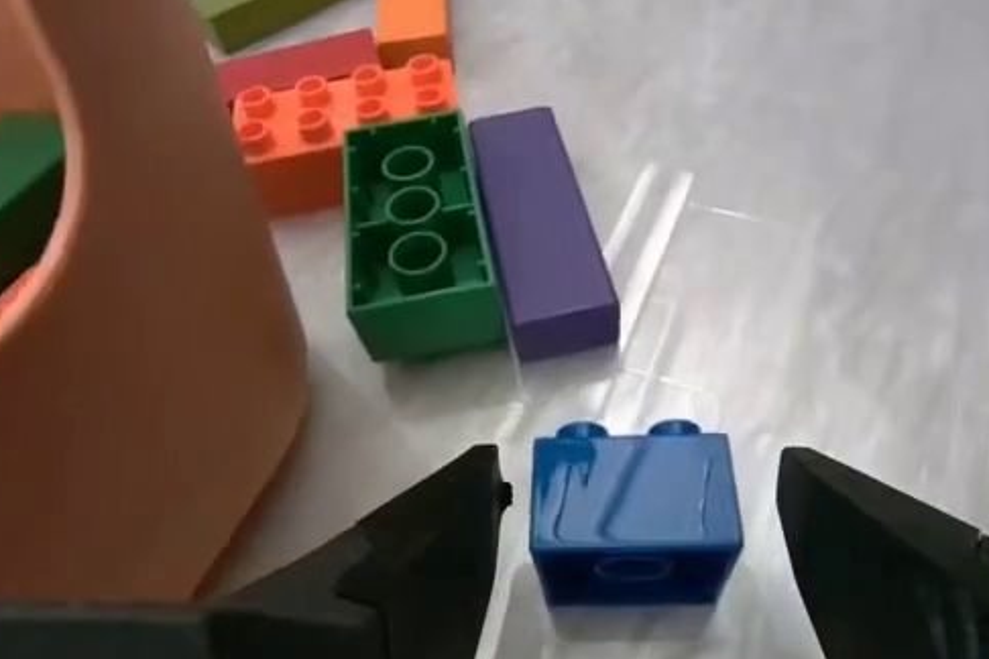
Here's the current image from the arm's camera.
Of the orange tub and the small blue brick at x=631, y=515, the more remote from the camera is the small blue brick.
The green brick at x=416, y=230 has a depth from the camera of six inches.
